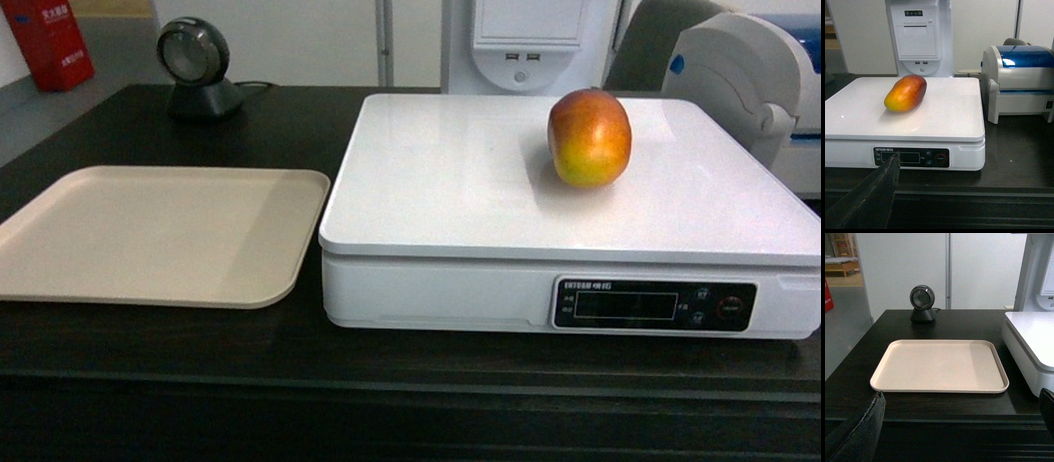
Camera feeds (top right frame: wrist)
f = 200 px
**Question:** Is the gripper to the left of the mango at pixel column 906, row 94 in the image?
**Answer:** No

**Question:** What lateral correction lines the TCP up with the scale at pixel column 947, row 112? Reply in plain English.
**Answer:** Lining my fingers up with the scale at pixel column 947, row 112 takes a sideways move of 3.8 centimetres left.

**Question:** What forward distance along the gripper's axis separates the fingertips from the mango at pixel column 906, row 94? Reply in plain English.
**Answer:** The along-axis distance from the fingertips to the mango at pixel column 906, row 94 works out to 26.7 centimetres.

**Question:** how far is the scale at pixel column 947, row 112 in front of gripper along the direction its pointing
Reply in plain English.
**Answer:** To be level with the scale at pixel column 947, row 112, the gripper must still advance 27.2 centimetres.

